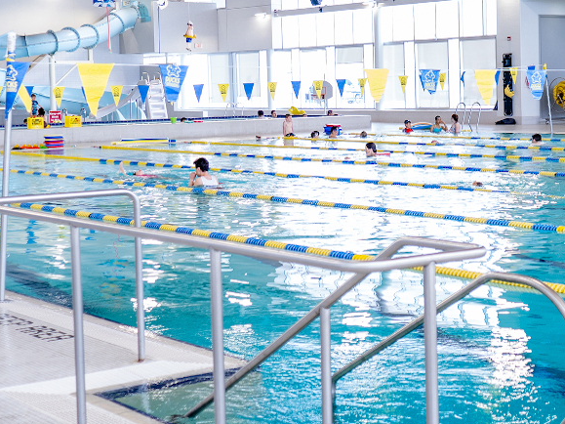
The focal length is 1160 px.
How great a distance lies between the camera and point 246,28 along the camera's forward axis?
36.7 metres

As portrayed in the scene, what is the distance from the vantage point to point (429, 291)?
2.32 metres

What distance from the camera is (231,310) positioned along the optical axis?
6.19 m

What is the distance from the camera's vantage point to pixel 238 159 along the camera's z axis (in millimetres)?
18217

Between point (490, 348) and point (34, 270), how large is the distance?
375cm

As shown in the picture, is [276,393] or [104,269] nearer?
[276,393]

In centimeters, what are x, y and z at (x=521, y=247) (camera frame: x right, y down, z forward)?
(168, 25, 803)

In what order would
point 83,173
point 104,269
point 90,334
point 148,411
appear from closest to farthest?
point 148,411
point 90,334
point 104,269
point 83,173

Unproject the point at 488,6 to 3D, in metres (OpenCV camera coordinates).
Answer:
(5.28, -5.27, 29.32)

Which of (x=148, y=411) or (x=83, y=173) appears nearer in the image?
(x=148, y=411)

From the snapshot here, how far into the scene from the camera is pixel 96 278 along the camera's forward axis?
290 inches

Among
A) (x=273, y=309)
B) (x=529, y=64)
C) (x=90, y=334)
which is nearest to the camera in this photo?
(x=90, y=334)

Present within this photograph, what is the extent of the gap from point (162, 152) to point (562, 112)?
12.6 m

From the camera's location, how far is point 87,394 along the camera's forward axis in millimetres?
4080

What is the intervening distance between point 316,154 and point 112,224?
50.3ft

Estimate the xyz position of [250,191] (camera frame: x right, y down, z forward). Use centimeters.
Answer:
(-35, -22, 1291)

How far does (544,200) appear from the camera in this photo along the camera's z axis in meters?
11.1

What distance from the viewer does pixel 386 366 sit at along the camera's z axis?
472cm

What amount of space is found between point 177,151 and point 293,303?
14059 millimetres

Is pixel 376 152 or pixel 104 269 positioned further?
pixel 376 152

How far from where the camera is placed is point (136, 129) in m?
23.7

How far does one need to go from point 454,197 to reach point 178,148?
10.5m

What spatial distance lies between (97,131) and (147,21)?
14654 mm
